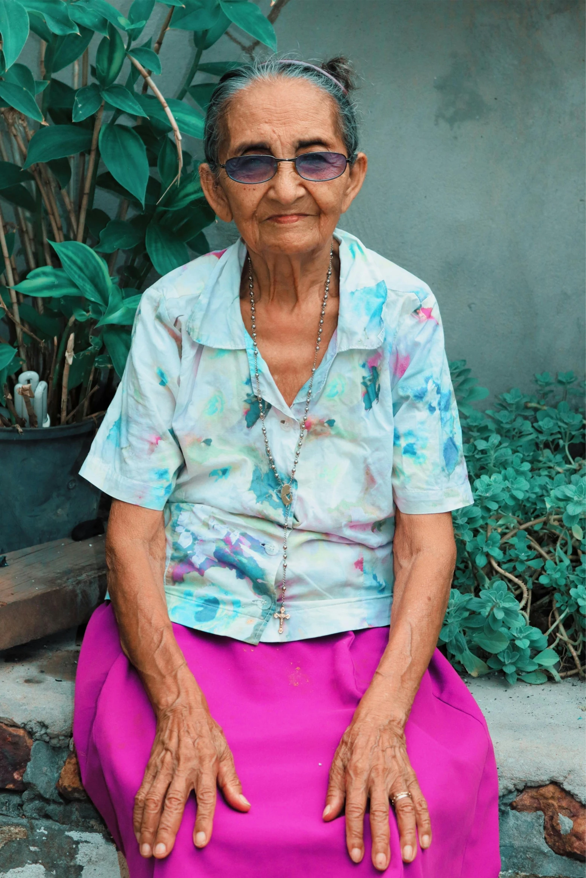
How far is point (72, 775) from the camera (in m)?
2.047
